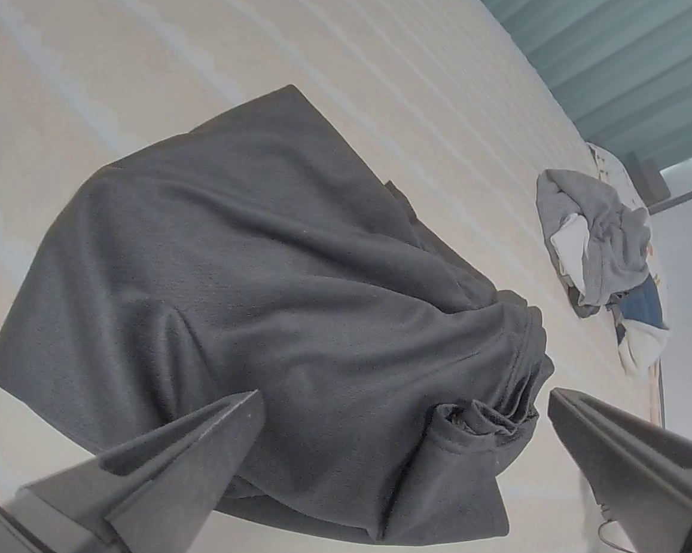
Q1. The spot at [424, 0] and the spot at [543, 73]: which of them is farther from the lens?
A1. The spot at [543, 73]

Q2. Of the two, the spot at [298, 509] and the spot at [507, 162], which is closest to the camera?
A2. The spot at [298, 509]

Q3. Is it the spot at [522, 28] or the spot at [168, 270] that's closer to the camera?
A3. The spot at [168, 270]

